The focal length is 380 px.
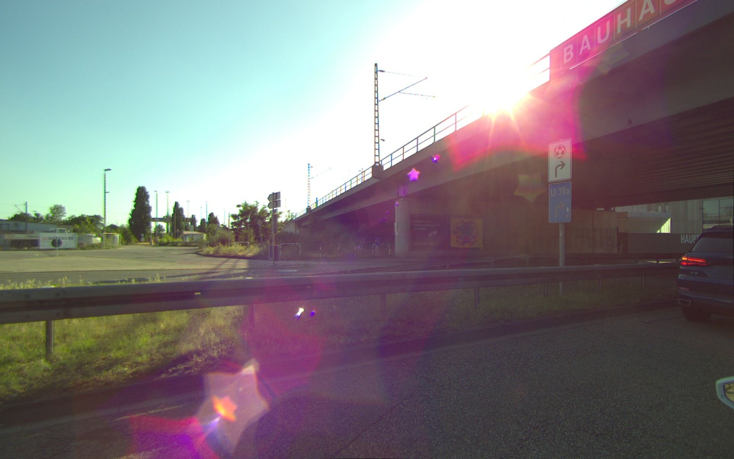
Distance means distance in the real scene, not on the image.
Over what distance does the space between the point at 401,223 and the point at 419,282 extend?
82.0 feet

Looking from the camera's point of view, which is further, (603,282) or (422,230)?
(422,230)

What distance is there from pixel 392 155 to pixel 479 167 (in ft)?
30.2

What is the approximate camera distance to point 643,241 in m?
45.2

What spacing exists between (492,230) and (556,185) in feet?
26.9

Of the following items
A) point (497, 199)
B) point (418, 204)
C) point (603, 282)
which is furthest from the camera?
point (497, 199)

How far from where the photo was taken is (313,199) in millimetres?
66746

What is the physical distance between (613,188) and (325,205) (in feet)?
138

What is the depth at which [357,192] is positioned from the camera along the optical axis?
41518 mm

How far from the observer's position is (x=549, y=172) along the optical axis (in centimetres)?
891

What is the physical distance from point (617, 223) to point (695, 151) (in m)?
32.9

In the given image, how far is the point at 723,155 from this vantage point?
16864 millimetres

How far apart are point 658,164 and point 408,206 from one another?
1646 cm

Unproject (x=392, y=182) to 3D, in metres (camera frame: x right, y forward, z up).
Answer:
(2.10, 34.33, 4.35)

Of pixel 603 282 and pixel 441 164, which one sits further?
pixel 441 164

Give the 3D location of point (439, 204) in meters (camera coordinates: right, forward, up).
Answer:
(5.94, 32.15, 2.31)

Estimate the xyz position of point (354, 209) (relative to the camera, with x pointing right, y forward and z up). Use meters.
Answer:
(-2.19, 52.21, 3.00)

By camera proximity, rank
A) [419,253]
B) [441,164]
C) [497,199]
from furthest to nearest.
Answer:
[497,199] > [419,253] > [441,164]

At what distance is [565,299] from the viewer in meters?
7.58

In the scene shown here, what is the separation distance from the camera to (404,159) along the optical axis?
25541 mm

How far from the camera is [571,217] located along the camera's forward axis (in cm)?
3916

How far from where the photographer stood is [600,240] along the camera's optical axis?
4120 cm

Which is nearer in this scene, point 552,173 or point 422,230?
point 552,173
